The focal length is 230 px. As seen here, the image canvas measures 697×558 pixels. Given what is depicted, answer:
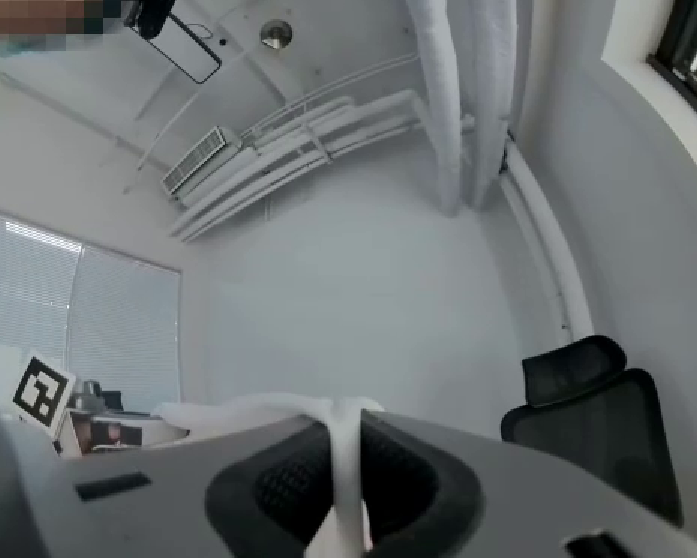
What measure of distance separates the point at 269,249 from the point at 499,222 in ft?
6.732

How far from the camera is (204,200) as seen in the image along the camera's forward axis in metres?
2.047

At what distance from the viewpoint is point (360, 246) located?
1.822 m

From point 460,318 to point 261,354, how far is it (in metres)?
1.694

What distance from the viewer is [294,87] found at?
165.3cm

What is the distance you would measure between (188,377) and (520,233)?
131.03 inches

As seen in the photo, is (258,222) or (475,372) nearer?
(475,372)

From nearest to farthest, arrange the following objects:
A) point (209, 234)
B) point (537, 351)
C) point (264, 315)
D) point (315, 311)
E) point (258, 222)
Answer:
point (537, 351) < point (315, 311) < point (264, 315) < point (258, 222) < point (209, 234)

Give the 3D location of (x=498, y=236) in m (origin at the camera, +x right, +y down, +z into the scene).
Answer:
(1.044, -0.310, 1.415)

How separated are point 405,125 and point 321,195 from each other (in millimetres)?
986

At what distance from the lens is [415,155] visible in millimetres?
1855

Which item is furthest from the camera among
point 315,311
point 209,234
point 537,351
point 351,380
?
point 209,234

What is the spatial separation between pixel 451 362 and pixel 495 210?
111.9cm

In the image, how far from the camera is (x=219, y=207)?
2164 mm

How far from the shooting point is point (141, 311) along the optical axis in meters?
1.838

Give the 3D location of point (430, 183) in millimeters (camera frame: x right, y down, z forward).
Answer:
(666, -779, 1727)

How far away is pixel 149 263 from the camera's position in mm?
2041

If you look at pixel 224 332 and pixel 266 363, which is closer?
pixel 266 363

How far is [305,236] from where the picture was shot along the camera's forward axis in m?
2.085

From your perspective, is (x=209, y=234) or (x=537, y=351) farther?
(x=209, y=234)

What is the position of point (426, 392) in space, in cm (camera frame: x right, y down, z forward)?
(51.4, 73.5, 133.3)

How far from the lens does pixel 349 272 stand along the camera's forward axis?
179.6 cm

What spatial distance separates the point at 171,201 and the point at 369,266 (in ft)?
8.937
